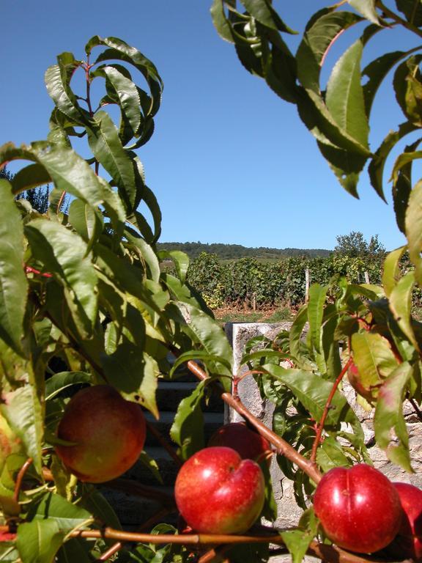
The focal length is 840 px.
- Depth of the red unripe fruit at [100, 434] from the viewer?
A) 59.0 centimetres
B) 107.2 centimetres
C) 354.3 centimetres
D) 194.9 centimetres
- A
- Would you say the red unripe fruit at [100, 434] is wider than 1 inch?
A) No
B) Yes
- B
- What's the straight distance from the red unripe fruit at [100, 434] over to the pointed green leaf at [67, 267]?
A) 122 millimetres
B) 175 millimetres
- A
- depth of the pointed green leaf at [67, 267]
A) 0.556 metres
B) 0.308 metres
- A
